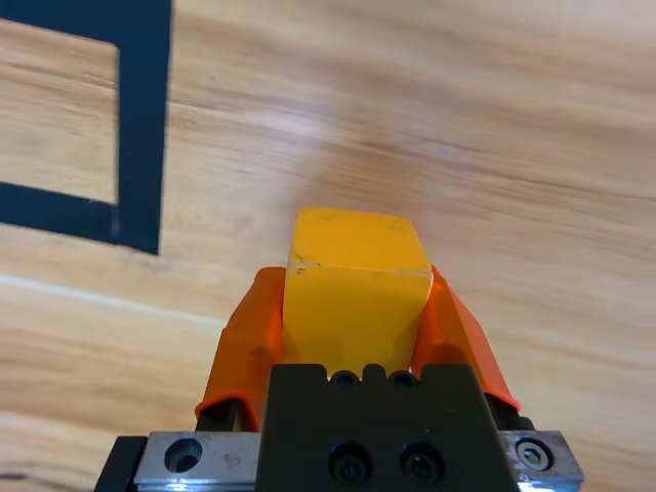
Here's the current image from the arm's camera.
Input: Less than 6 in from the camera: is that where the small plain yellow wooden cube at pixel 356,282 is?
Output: yes
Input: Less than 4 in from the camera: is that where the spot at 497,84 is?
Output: no
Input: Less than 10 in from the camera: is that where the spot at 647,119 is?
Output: yes
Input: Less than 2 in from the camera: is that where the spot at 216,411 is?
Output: no
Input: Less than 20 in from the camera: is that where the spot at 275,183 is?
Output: yes
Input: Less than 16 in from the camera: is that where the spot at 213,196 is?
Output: yes
